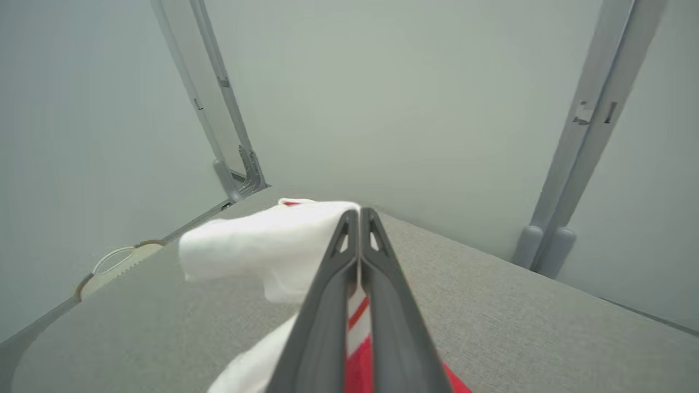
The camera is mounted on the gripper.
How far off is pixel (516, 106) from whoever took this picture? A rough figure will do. Approximately 18 inches
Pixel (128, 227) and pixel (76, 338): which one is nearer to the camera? Pixel (76, 338)
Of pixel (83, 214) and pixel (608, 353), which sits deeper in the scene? Pixel (83, 214)
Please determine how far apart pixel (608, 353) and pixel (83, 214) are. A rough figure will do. Approximately 43 inches
